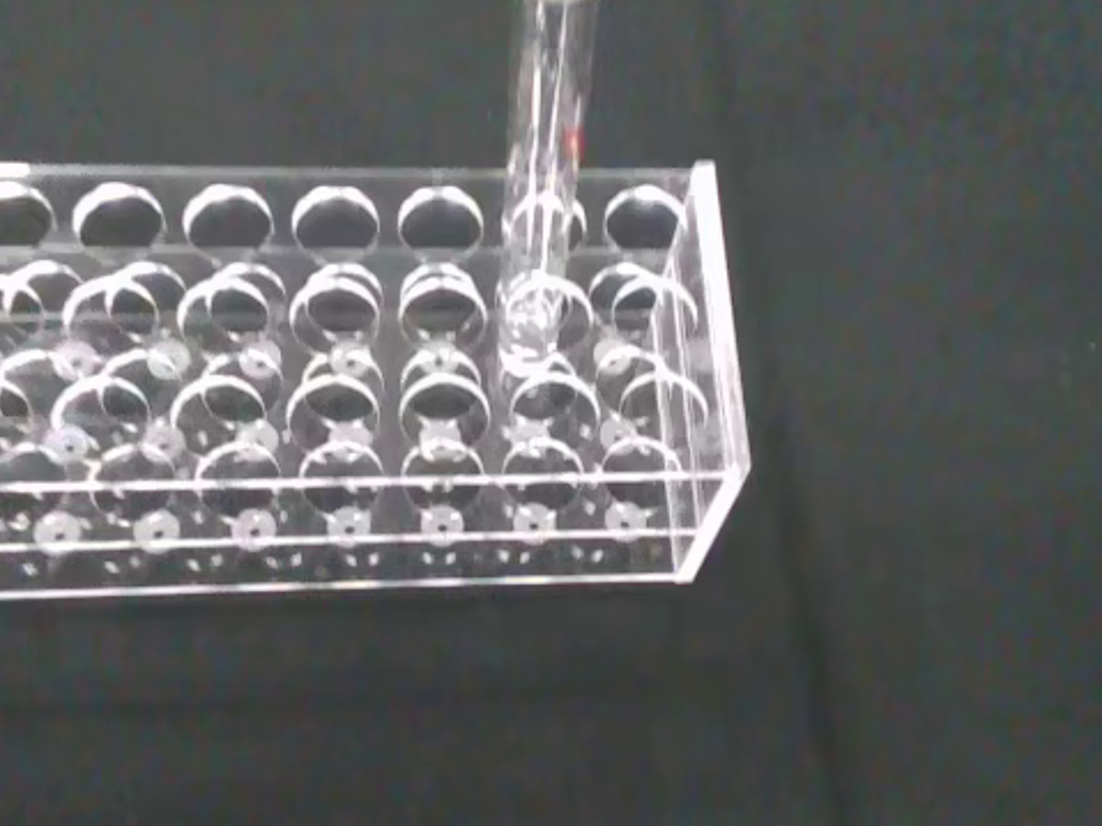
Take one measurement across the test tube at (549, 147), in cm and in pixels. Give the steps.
True span ≈ 1.5 cm
Edges: (510, 146), (581, 149)
Span in pixels = √((581 - 510)² + (149 - 146)²) = 71 px
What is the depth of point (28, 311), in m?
0.358
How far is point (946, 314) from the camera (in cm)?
40.8
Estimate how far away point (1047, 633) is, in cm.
37.0
